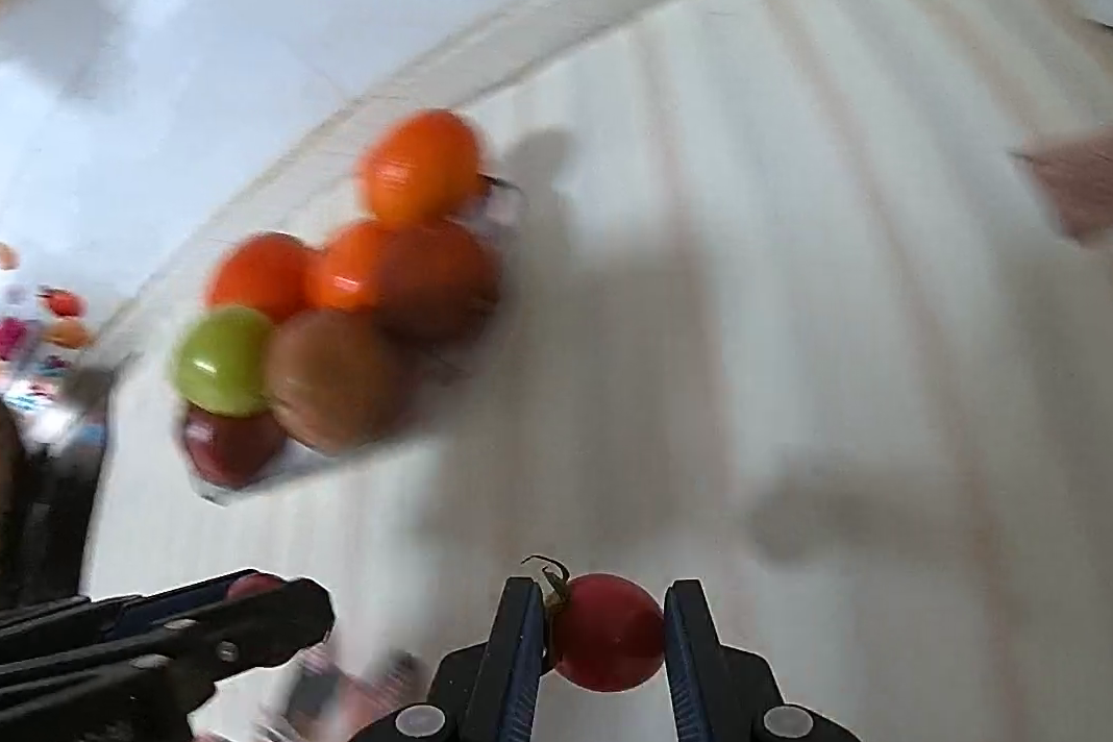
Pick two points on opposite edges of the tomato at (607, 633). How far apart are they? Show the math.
Real size ≈ 2.4 cm
Opposite edges: (607, 573), (607, 692)
Apparent size = 692 - 573 = 119 px
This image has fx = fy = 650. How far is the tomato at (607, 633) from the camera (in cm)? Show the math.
Depth = focal length · real size / apparent size = 650 · 2.4 / 119 = 13.1 cm
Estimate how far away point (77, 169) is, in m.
0.380
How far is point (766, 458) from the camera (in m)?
0.216
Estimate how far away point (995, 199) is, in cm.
20.2
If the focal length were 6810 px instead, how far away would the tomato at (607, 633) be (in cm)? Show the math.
Depth = focal length · real size / apparent size = 6810 · 2.4 / 119 = 137.3 cm
